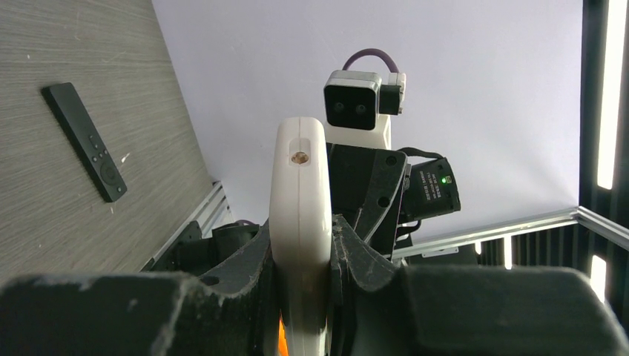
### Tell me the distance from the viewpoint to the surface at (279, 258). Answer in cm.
roughly 8.4 cm

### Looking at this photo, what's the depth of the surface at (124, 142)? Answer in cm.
roughly 47.6 cm

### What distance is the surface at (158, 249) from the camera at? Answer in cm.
roughly 50.7 cm

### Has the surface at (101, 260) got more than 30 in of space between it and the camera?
no

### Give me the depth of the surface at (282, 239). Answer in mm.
roughly 81 mm

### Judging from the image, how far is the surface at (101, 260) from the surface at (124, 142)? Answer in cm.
roughly 18.1 cm

